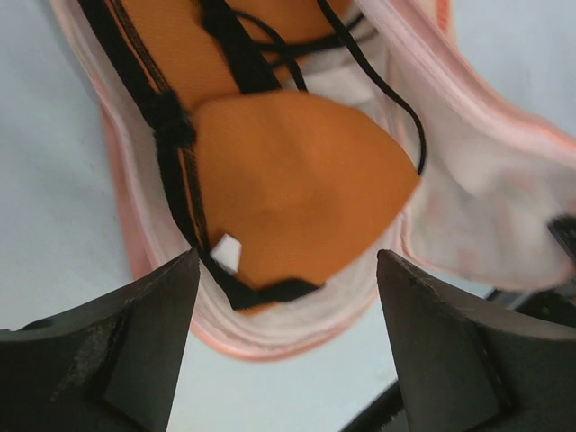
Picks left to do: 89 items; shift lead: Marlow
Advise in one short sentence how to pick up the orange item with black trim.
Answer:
Grip it gently by an edge and lift slowly so the black cords don't snag.
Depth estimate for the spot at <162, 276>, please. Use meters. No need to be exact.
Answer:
0.11m
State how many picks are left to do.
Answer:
89 items
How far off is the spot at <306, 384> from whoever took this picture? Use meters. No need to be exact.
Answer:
0.29m
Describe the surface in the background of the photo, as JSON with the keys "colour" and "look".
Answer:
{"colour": "pale grey", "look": "plain and smooth"}
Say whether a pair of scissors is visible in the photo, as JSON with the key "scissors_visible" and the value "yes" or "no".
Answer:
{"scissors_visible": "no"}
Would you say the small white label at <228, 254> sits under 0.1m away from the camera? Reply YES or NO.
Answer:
NO
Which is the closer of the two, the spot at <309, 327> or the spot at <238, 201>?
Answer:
the spot at <238, 201>
